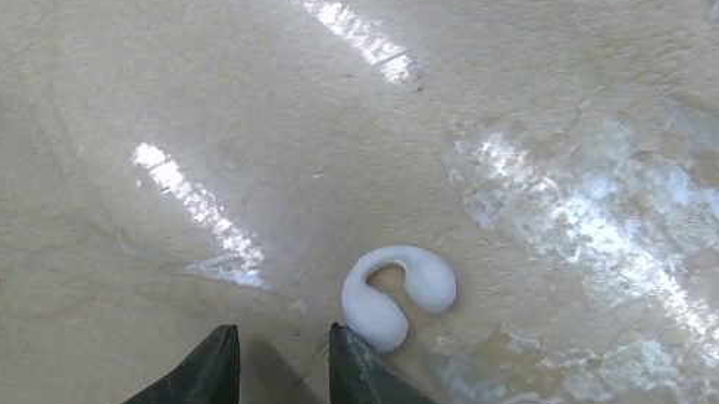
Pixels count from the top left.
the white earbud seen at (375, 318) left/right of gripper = Right.
